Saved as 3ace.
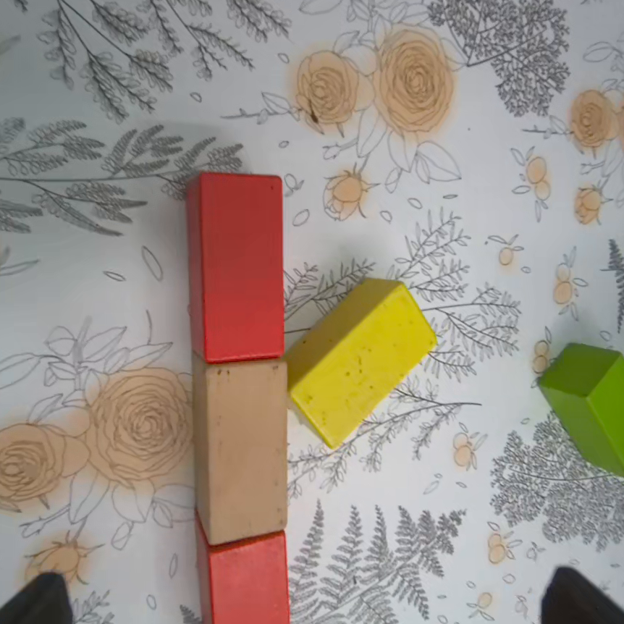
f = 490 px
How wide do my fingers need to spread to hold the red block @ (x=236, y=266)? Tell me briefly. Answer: Probably around 0.031 m.
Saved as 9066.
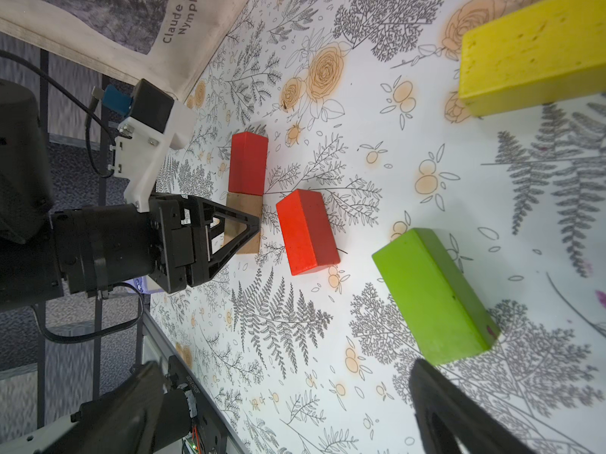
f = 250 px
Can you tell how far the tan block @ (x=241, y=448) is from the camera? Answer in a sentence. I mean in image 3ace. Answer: It's about 0.168 m away.
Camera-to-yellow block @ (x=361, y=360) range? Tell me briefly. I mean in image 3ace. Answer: Maybe 0.181 m.
